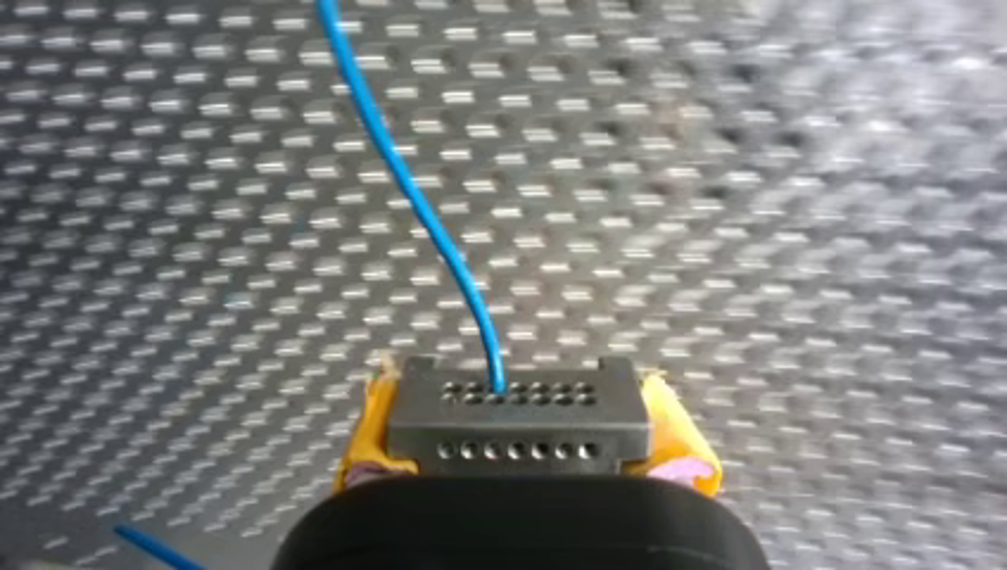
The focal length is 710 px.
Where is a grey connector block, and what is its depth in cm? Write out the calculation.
Location: (568, 423)
Edges: (390, 415), (647, 415)
Apparent size = 647 - 390 = 257 px
Actual size: about 4.3 cm
Depth = focal length * actual size / apparent size = 710 * 4.3 / 257 = 11.9 cm
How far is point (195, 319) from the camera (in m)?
0.309
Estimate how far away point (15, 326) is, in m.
0.327
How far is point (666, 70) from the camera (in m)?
0.232
